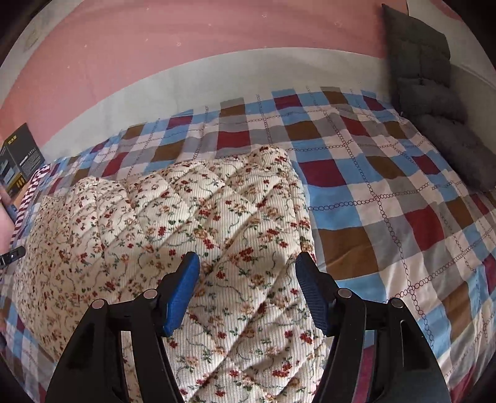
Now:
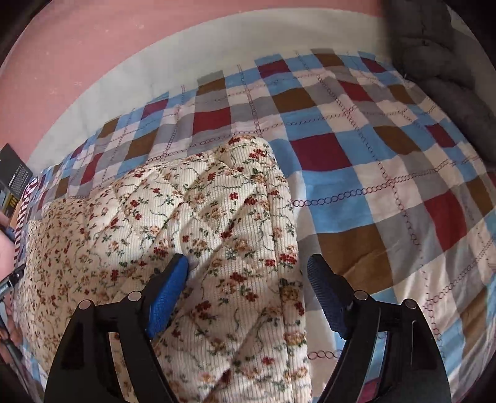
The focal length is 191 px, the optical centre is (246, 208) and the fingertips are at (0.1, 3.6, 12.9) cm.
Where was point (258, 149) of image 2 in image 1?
[281, 156]
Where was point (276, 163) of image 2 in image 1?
[292, 170]
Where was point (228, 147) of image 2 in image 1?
[259, 152]
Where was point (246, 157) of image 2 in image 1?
[272, 160]
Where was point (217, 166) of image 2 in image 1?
[251, 165]
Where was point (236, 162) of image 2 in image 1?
[266, 163]
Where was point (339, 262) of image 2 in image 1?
[334, 250]
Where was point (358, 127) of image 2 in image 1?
[353, 156]
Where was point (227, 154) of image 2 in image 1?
[258, 157]
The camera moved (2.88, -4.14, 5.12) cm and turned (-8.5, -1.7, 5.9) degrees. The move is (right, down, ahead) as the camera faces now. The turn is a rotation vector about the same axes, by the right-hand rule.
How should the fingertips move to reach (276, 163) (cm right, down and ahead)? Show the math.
In image 1: (292, 170)
Lens distortion: small
With the camera's turn undone = (292, 170) rotated by (8.5, 1.7, -5.9) degrees = (294, 134)
Disparity in y = 134 - 163 = -29 px
Pixels from centre = 134 - 208 = -74 px
Depth = (focal length * move down - pixels from centre * move ahead) / disparity = (191 * (-4.14) - (-74) * 5.12) / (-29) = (-790.74 - (-378.88)) / (-29) = -411.86 / (-29) = 14.2 cm
Right of the camera ~ 2.3 cm
Down from the camera ~ -3.5 cm
From the fingertips = (right, down, depth) - fingertips = (2.3, -3.5, 14.2) - (0.1, 3.6, 12.9) = (2.2, -7.1, 1.3) cm
Between the fingers? no
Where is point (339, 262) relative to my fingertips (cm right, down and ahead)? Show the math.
In image 1: (334, 250)
Lens distortion: large, but it has little effect on this depth
With the camera's turn undone = (334, 250) rotated by (8.5, 1.7, -5.9) degrees = (342, 212)
Disparity in y = 212 - 262 = -50 px
Pixels from centre = 212 - 208 = 4 px
Depth = (focal length * move down - pixels from centre * move ahead) / disparity = (191 * (-4.14) - 4 * 5.12) / (-50) = (-790.74 - 20.48) / (-50) = -811.22 / (-50) = 16.2 cm
Right of the camera ~ 8.9 cm
Down from the camera ~ 5.1 cm
From the fingertips = (right, down, depth) - fingertips = (8.9, 5.1, 16.2) - (0.1, 3.6, 12.9) = (8.8, 1.5, 3.3) cm
Between the fingers? no
